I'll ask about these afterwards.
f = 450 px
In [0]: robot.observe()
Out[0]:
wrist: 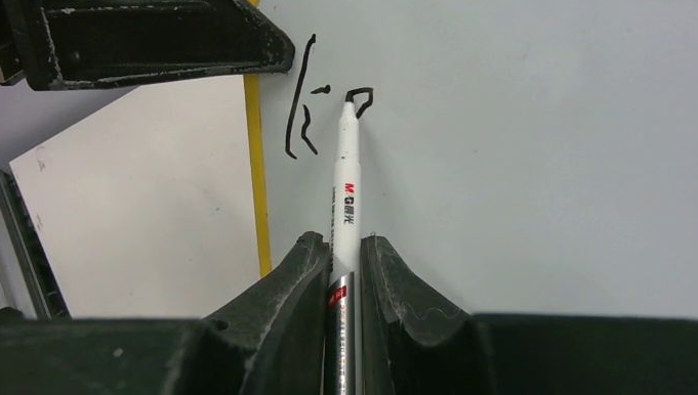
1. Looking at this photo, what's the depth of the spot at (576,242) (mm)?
roughly 174 mm
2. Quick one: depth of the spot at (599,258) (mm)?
roughly 174 mm
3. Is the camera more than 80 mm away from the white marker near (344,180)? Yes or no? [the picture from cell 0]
yes
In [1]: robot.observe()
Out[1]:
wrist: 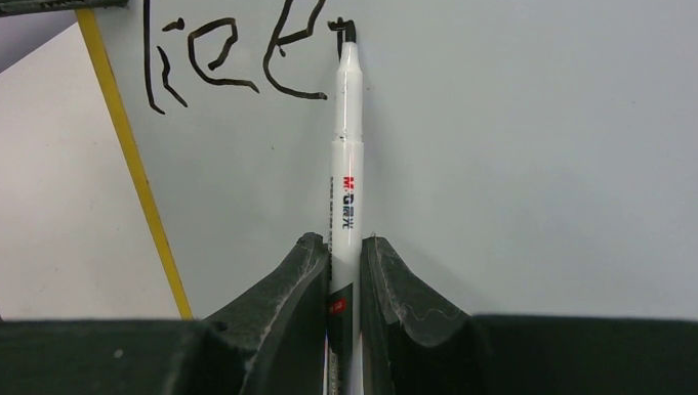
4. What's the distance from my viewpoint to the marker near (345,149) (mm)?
roughly 126 mm
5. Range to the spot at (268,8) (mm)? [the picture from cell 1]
roughly 135 mm
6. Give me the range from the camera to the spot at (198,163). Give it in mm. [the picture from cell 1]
roughly 173 mm
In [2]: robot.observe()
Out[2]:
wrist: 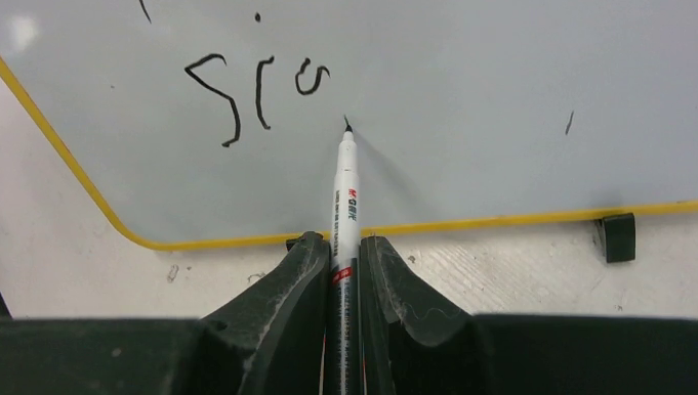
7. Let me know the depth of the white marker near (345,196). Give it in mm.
roughly 162 mm
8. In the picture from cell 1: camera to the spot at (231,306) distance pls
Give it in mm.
roughly 84 mm
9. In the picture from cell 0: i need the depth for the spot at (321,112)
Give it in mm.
roughly 181 mm
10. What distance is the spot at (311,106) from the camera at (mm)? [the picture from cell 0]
roughly 180 mm
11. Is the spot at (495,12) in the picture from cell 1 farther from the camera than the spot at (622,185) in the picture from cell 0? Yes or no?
no
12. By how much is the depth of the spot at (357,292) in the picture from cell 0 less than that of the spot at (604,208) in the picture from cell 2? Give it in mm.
85 mm
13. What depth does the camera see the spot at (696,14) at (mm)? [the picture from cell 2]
roughly 154 mm
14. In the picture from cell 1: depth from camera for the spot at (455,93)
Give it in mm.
roughly 142 mm
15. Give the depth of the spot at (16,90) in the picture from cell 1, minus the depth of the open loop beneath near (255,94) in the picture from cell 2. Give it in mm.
222 mm
